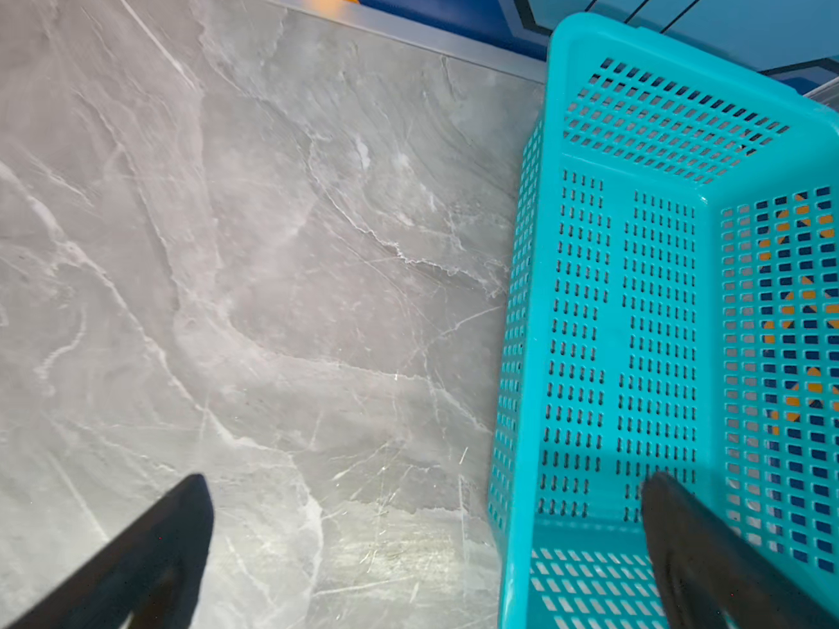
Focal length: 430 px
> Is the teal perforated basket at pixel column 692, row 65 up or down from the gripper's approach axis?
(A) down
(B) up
B
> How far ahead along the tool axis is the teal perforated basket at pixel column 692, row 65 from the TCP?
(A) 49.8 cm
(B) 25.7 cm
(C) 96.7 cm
B
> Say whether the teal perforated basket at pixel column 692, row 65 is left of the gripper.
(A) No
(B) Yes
A
